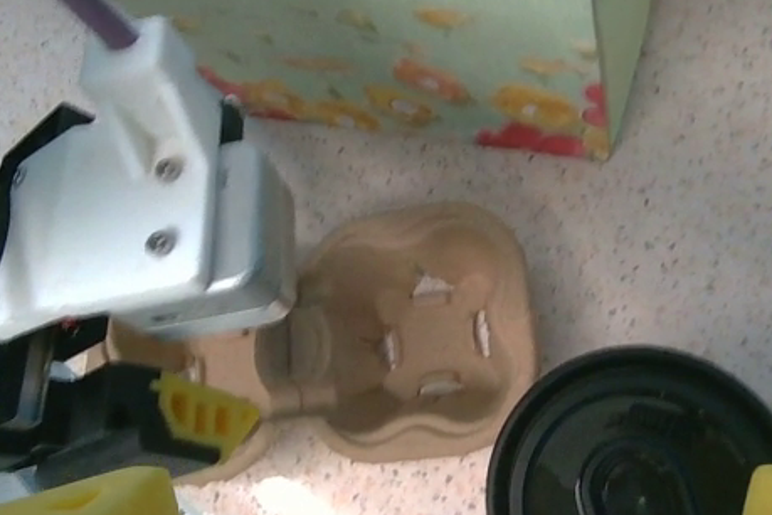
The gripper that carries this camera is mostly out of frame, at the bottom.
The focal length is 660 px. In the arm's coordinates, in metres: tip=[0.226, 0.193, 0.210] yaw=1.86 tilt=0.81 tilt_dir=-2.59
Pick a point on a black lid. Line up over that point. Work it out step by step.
Black lid: at (628, 456)
Going straight down, the gripper lands at: (551, 482)
Offset right in the picture ≈ 0.021 m
Offset up in the picture ≈ 0.007 m
Picture right, in the arm's axes = (cos(yaw), sin(yaw)) = (cos(1.86), sin(1.86)) = (-0.285, 0.958)
Picture up, in the arm's axes = (-sin(yaw), cos(yaw)) = (-0.958, -0.285)
Move = offset right · picture right + offset up · picture up = 0.021 · (-0.285, 0.958) + 0.007 · (-0.958, -0.285) = (-0.013, 0.018) m
Target = tip + move = (0.226, 0.193) + (-0.013, 0.018) = (0.213, 0.211) m
Length of the move = √((-0.013)² + 0.018²) = 0.022 m
Lined up to begin with (within 0.02 m)? 0.022 ≥ 0.02, so no
